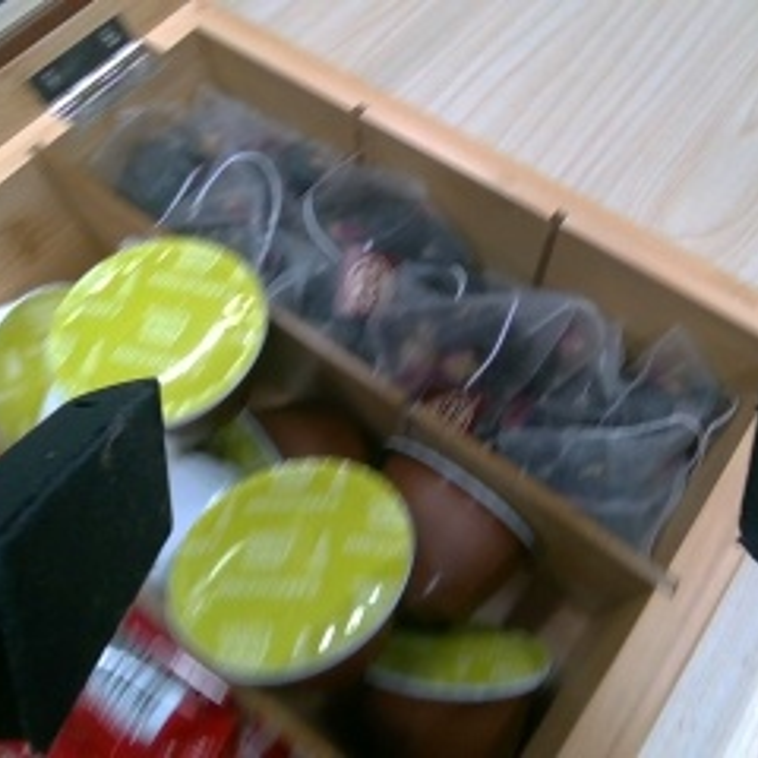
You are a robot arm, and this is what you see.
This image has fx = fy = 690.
Q1. Tell me how wide the yellow-green lid seen at x=288, y=566 is. Use centimeters. Spell it out.
A1. five centimetres

Q2. I want to know how far the yellow-green lid seen at x=288, y=566 is from the camera. Use centimeters. Spell it out.
A2. fifteen centimetres

